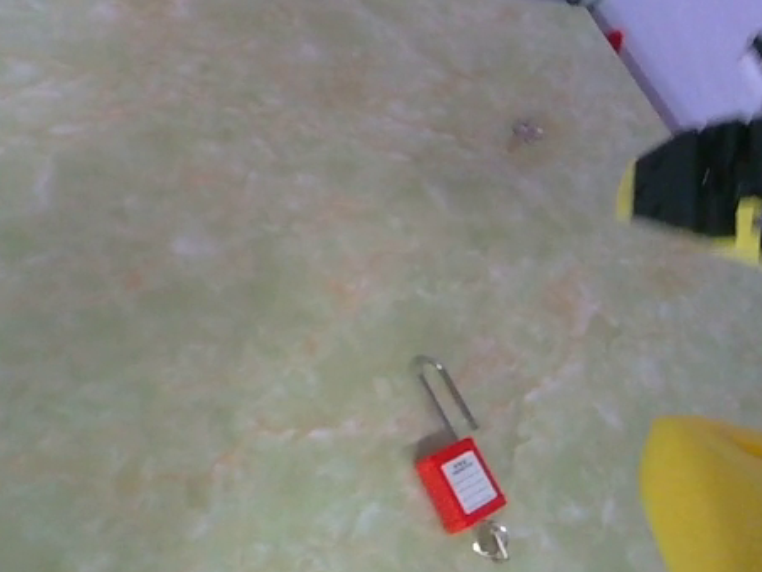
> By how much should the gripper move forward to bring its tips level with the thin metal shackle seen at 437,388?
Roughly 27.1 centimetres
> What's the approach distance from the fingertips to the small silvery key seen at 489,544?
Roughly 18.7 centimetres
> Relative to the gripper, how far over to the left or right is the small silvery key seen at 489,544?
11.3 centimetres to the right
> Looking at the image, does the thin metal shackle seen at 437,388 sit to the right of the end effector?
Yep
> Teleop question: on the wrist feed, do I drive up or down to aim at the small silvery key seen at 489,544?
Down
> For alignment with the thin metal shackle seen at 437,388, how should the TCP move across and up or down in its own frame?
8.8 centimetres to the right / 26.8 centimetres down
